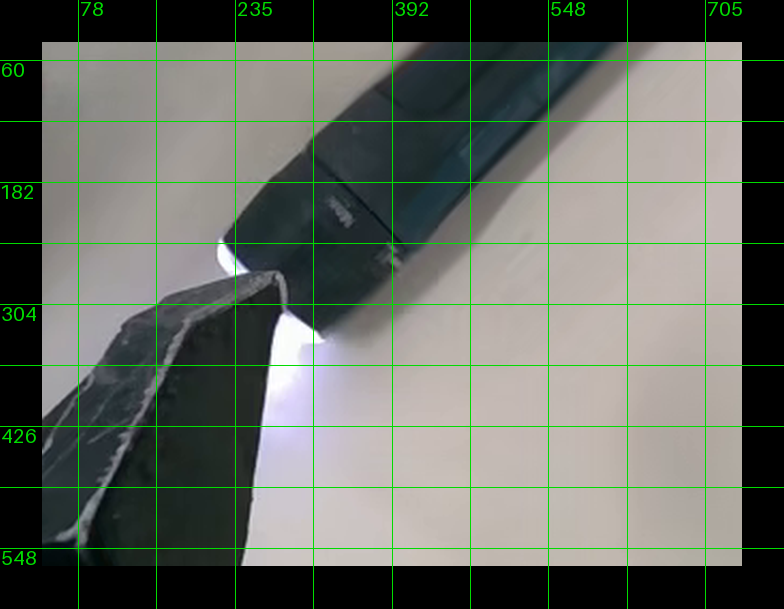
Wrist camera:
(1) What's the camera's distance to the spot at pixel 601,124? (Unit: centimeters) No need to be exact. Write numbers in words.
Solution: Twenty-one centimetres.
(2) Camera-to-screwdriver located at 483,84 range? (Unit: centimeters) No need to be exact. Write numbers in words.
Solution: Twenty centimetres.
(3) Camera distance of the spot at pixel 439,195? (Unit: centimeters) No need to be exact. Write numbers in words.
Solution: Twenty centimetres.
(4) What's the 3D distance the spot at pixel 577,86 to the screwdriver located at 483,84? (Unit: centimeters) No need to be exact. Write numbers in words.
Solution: Three centimetres.
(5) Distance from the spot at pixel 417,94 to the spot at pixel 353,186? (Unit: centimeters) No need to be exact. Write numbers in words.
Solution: Three centimetres.
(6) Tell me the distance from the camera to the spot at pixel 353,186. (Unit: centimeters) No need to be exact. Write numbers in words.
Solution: Twenty centimetres.
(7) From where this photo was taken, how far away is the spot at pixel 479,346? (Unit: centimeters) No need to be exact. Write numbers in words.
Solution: Twenty centimetres.
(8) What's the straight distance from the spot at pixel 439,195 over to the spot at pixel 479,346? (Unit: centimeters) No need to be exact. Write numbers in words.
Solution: Four centimetres.
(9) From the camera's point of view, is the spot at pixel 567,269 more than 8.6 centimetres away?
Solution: Yep.
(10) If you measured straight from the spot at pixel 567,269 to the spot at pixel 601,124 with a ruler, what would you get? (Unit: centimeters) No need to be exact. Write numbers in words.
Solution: Four centimetres.
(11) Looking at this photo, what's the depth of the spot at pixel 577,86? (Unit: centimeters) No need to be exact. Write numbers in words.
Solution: Twenty-one centimetres.
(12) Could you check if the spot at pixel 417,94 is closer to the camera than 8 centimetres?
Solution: Nope.
